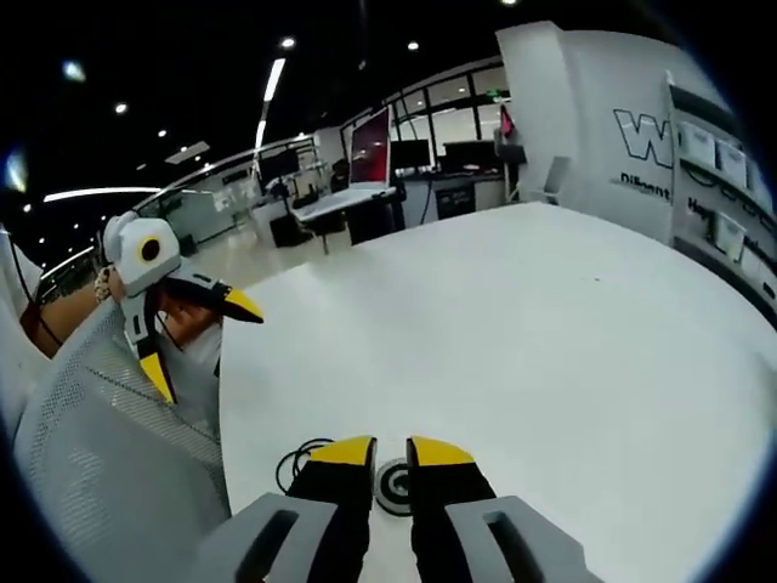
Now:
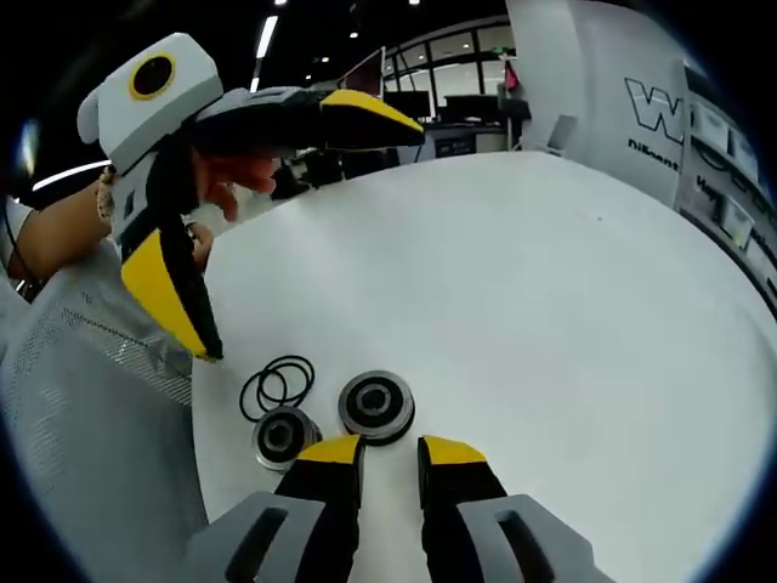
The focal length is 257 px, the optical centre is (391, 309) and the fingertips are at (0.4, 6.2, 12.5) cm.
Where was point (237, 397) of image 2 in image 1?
[272, 471]
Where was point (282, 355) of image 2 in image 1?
[310, 436]
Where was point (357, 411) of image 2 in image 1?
[389, 491]
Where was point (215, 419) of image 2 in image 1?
[244, 474]
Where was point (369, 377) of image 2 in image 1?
[399, 463]
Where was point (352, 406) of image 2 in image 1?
[386, 487]
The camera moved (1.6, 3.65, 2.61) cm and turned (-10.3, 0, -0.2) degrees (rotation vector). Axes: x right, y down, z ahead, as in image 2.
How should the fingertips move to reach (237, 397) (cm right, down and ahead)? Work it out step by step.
Match in image 1: (272, 471)
Lens distortion: significant, but it mostly cancels in the depth
Corrected for the turn = (272, 471) rotated by (10.3, 0, 0.2) degrees = (282, 412)
Shift in x = 282 - 237 = 45 px
Pixels from centre = 282 - 391 = -109 px
Depth = (focal length * move right - pixels from centre * move ahead) / shift = (257 * 1.6 - (-109) * 2.61) / 45 = (411.2 - (-284.49)) / 45 = 695.69 / 45 = 15.5 cm
Right of the camera ~ -11.2 cm
Down from the camera ~ 6.4 cm
Offset = (right, down, depth) - fingertips = (-11.2, 6.4, 15.5) - (0.4, 6.2, 12.5) = (-11.6, 0.2, 3.0) cm
Between the fingers? no
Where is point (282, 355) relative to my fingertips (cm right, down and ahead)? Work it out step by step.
Match in image 1: (310, 436)
Lens distortion: significant, but it mostly cancels in the depth
Corrected for the turn = (310, 436) rotated by (10.3, 0, 0.2) degrees = (315, 382)
Shift in x = 315 - 282 = 33 px
Pixels from centre = 315 - 391 = -76 px
Depth = (focal length * move right - pixels from centre * move ahead) / shift = (257 * 1.6 - (-76) * 2.61) / 33 = (411.2 - (-198.36)) / 33 = 609.56 / 33 = 18.5 cm
Right of the camera ~ -8.5 cm
Down from the camera ~ 3.5 cm
Offset = (right, down, depth) - fingertips = (-8.5, 3.5, 18.5) - (0.4, 6.2, 12.5) = (-8.9, -2.7, 6.0) cm
Between the fingers? no
